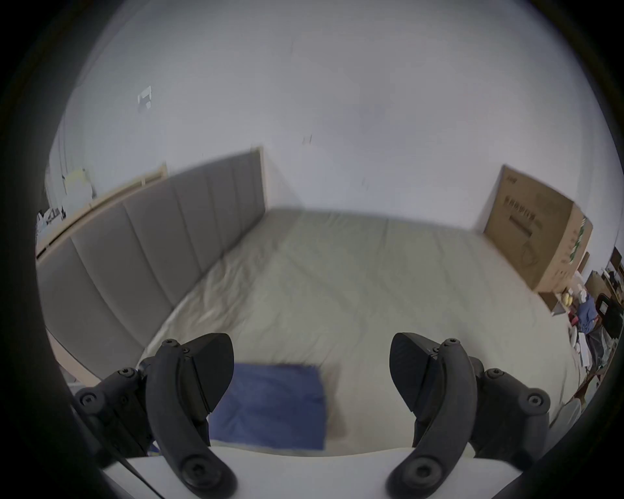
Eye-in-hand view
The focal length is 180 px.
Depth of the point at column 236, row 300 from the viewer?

about 49 cm

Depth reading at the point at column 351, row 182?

about 96 cm

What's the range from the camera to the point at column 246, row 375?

about 31 cm

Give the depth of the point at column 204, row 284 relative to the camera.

about 54 cm

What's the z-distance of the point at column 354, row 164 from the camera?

about 90 cm

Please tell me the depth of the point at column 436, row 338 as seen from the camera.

about 37 cm

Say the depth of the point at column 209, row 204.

about 57 cm

